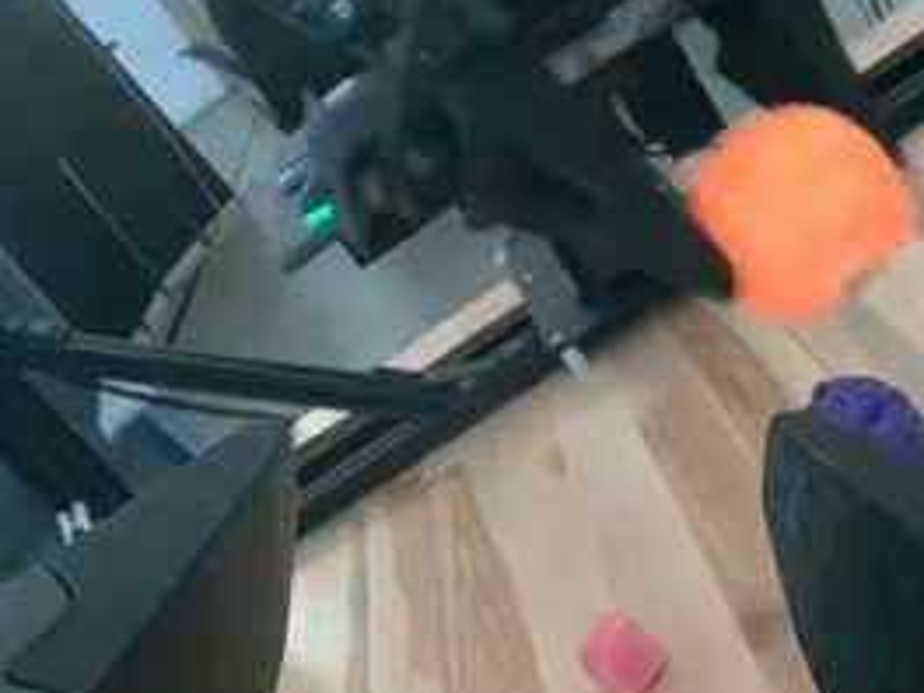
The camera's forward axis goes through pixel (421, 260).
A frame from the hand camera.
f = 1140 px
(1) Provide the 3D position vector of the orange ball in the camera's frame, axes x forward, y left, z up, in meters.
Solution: (0.269, -0.091, 0.011)
